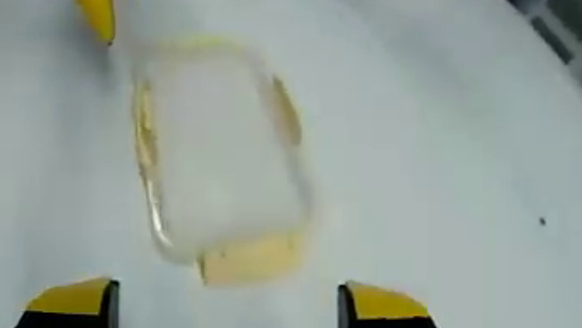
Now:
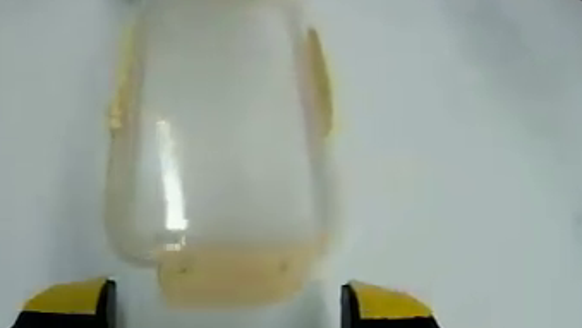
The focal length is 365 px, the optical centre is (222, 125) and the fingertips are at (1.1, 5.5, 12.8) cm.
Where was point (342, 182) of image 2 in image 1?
[316, 184]
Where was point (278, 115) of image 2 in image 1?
[260, 143]
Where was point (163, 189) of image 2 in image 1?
[190, 207]
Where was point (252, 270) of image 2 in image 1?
[268, 250]
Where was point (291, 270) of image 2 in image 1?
[295, 248]
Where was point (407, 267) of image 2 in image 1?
[393, 258]
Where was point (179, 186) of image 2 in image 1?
[200, 204]
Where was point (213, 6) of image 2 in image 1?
[194, 69]
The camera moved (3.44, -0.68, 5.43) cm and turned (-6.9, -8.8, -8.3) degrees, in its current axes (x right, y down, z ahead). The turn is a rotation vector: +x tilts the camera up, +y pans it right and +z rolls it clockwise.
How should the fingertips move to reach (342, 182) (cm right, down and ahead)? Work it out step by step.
In image 1: (316, 184)
Lens distortion: too large to triangulate
Estimated depth ≈ 17.9 cm
Right of the camera ≈ 6.2 cm
Down from the camera ≈ 3.0 cm
From the fingertips = (right, down, depth) - fingertips = (6.2, 3.0, 17.9) - (1.1, 5.5, 12.8) = (5.1, -2.5, 5.1) cm
If I closed now, would that point be between the fingertips? no
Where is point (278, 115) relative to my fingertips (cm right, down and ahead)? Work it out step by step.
In image 1: (260, 143)
Lens distortion: small
Without the rotation = (260, 143) rotated by (6.9, 8.8, 8.3) degrees = (318, 109)
Disparity in x = 318 - 278 = 40 px
Pixels from centre = 318 - 222 = 96 px
Depth = (focal length · move right - pixels from centre · move ahead) / disparity = (365 · 3.44 - 96 · 5.43) / 40 = (1255.6 - 521.28) / 40 = 734.32 / 40 = 18.4 cm
Right of the camera = (x - centre x) · depth / focal length = (278 - 222) · 18.4 / 365 = 2.8 cm
Down from the camera = (y - centre y) · depth / focal length = (115 - 125) · 18.4 / 365 = -0.5 cm
From the fingertips = (right, down, depth) - fingertips = (2.8, -0.5, 18.4) - (1.1, 5.5, 12.8) = (1.7, -6.0, 5.6) cm
If I closed now, would that point be between the fingertips? no
